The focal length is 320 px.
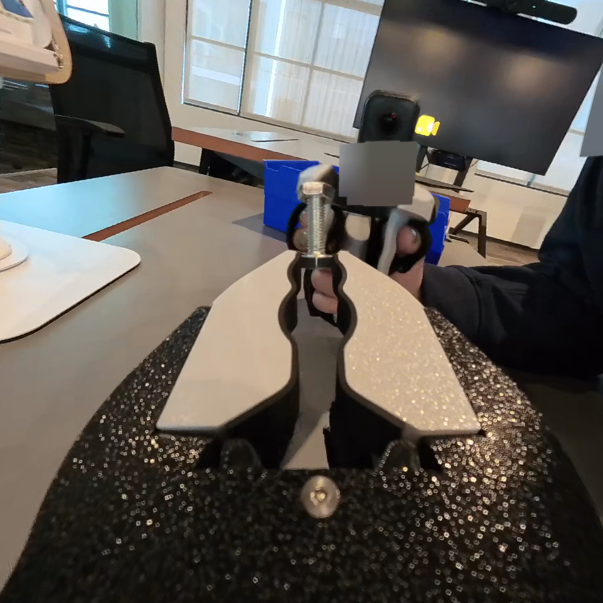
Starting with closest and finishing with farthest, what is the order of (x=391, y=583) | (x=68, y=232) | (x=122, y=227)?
(x=391, y=583), (x=68, y=232), (x=122, y=227)

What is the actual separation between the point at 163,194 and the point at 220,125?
12.783 feet

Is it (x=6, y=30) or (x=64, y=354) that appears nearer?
(x=64, y=354)

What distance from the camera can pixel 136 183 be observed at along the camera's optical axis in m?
0.592

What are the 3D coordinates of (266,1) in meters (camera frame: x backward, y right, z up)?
(-3.251, -0.373, 3.307)

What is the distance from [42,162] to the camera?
286.6cm

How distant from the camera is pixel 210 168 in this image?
0.920 m

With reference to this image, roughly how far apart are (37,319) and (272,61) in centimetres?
433.4

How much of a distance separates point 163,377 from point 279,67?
4442mm

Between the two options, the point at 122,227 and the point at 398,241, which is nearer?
the point at 398,241

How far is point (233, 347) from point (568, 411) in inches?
12.19

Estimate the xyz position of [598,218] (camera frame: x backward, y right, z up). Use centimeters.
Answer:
(-25.4, 25.7, 7.2)

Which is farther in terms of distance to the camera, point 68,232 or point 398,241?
point 68,232

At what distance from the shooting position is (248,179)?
96.4 cm

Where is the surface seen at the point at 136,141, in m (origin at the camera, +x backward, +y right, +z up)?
(-1.294, -0.676, 0.667)

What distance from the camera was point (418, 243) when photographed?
0.173 m

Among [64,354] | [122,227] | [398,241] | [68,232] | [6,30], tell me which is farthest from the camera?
[122,227]

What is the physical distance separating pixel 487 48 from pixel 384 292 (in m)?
3.090

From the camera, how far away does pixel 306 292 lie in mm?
260

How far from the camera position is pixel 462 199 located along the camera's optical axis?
0.740m

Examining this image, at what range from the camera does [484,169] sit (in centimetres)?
371.8

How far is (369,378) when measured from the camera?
75 mm

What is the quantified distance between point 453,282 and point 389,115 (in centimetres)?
16.0
